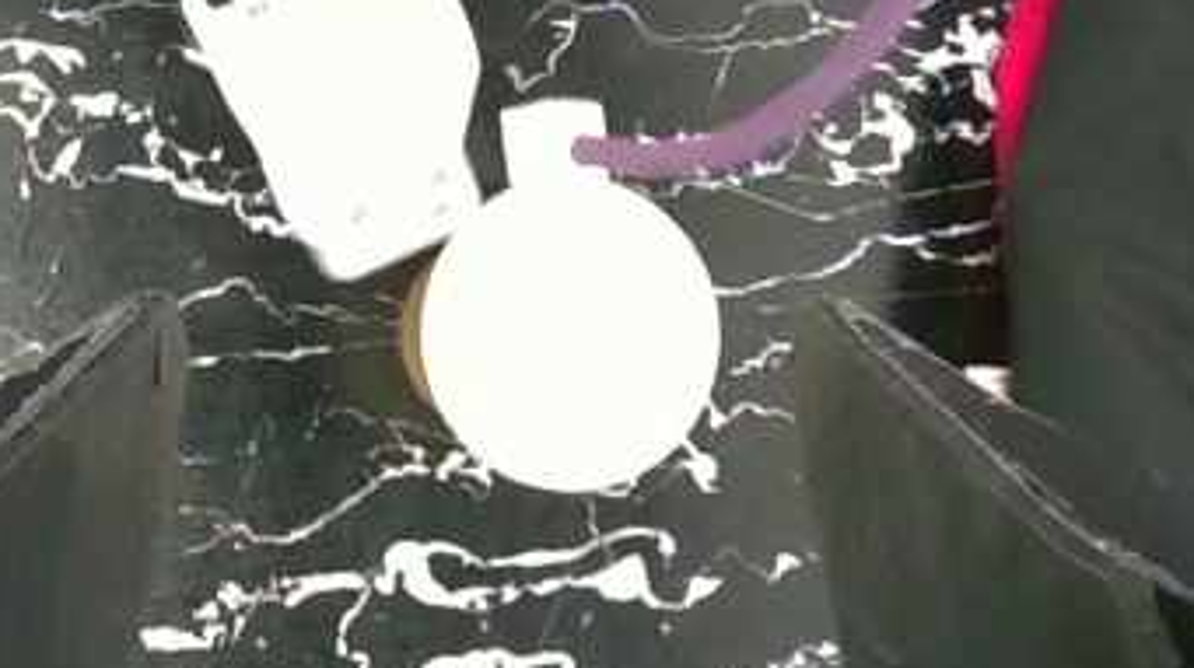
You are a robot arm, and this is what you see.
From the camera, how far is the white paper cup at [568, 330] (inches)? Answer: roughly 15.3 inches
